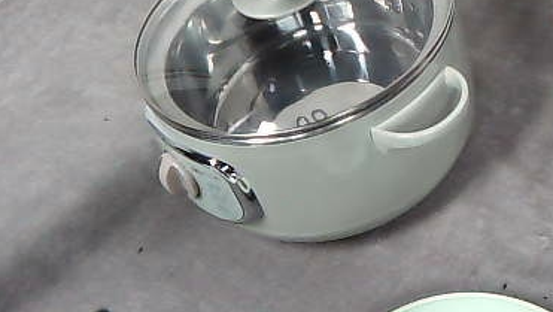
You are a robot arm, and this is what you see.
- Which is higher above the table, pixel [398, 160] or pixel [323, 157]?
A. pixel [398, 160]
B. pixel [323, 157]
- B
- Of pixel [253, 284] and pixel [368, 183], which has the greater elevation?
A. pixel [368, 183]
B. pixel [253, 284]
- A
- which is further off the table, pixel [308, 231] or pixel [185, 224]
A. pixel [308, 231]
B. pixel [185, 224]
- A
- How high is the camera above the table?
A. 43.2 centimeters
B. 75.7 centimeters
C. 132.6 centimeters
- A
